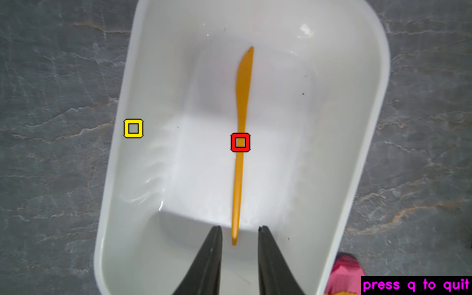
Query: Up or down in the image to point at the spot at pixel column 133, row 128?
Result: up
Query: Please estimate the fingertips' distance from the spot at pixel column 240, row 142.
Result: about 92 mm
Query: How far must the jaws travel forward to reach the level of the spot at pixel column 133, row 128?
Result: about 46 mm
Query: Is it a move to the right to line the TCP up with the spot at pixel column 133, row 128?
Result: nope
